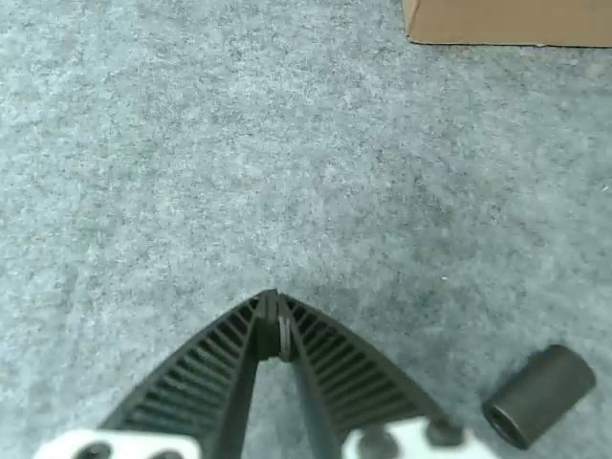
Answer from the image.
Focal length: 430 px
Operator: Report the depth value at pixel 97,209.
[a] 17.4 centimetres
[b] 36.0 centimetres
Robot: a
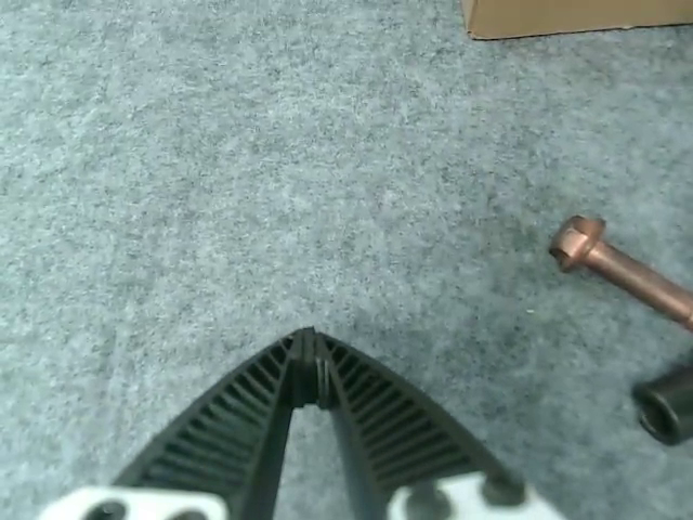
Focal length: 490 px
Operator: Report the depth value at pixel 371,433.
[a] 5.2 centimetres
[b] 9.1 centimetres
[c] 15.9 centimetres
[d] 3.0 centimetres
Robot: b
